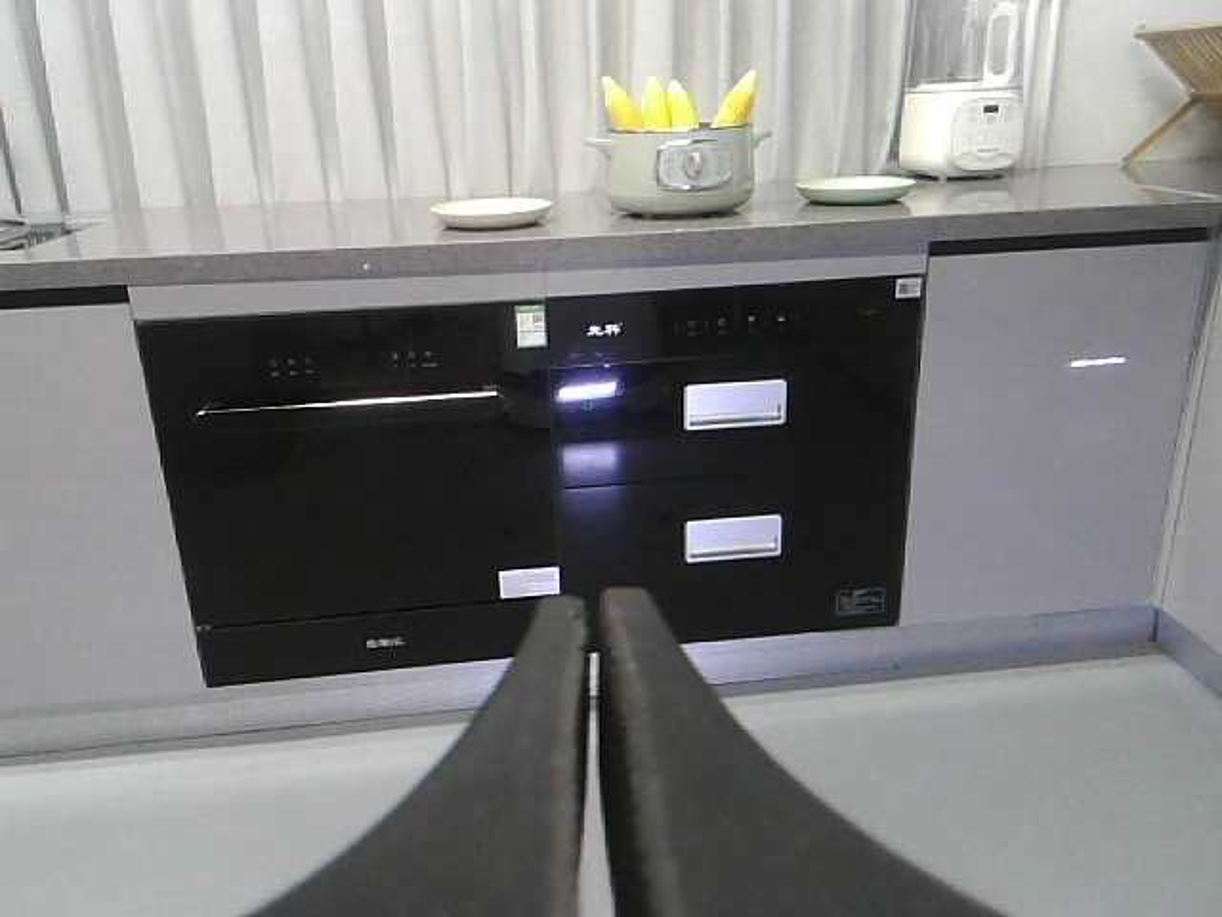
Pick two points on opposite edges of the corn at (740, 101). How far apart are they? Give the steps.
Real size ≈ 9.6 cm
Endpoints: (727, 124), (757, 73)
Size in the image = √((757 - 727)² + (124 - 73)²) = 59 px
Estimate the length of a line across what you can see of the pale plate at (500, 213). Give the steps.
Real size ≈ 17.4 cm
Endpoints: (434, 213), (547, 213)
Size in the image = 547 - 434 = 113 px
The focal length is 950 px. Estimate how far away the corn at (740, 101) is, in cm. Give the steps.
Distance from the camera = focal length × real size / size in the image = 950 × 9.6 / 59 = 154.6 cm
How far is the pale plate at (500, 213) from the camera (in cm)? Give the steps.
Distance from the camera = focal length × real size / size in the image = 950 × 17.4 / 113 = 146.3 cm
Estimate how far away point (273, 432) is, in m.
1.420
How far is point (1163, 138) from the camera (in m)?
2.044
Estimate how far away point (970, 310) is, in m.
1.480
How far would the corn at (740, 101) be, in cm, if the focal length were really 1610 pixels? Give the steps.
Distance from the camera = focal length × real size / size in the image = 1610 × 9.6 / 59 = 262.0 cm
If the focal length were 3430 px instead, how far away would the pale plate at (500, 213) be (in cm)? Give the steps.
Distance from the camera = focal length × real size / size in the image = 3430 × 17.4 / 113 = 528.2 cm
